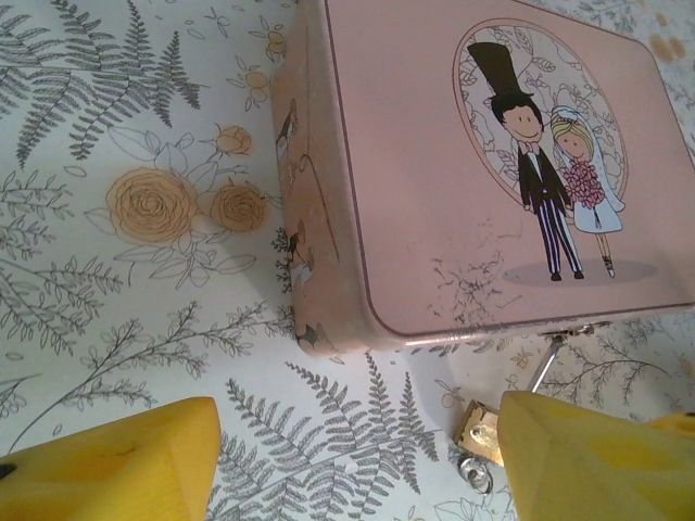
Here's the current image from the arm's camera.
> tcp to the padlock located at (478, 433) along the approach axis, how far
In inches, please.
4
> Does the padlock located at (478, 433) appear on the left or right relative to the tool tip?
right
